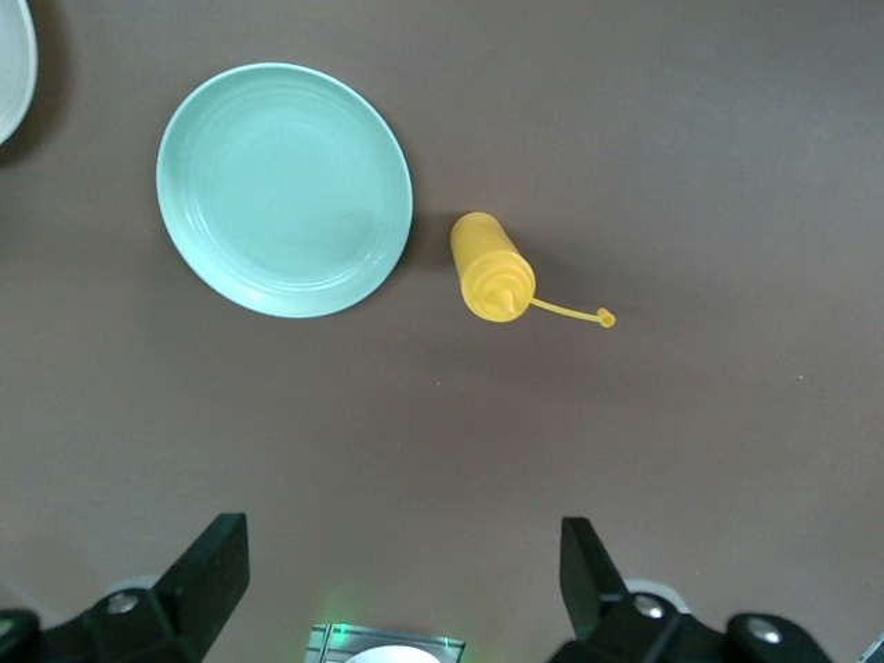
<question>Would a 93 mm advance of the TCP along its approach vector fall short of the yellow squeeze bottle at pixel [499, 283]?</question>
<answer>Yes.</answer>
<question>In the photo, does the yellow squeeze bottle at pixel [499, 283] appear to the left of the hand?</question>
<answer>No.</answer>
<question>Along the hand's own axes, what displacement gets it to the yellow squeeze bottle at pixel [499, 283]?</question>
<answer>Right by 46 mm, up by 71 mm, forward by 177 mm.</answer>
